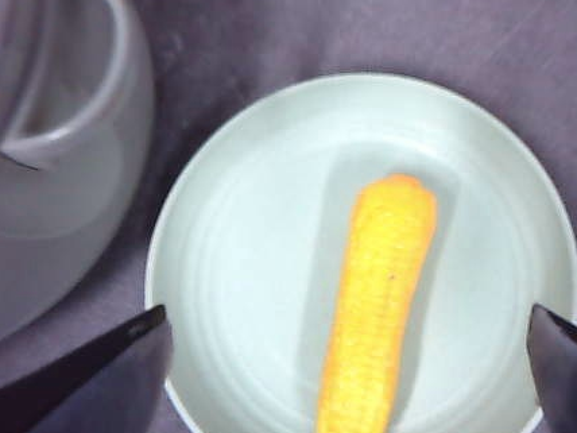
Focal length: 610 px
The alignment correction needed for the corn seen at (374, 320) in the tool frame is 1.1 centimeters to the right and 7.1 centimeters down.
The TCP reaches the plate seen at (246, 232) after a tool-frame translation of 5.4 centimeters to the left, 5.6 centimeters down and 17.3 centimeters forward.
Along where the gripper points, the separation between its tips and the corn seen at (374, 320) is 11.2 centimeters.
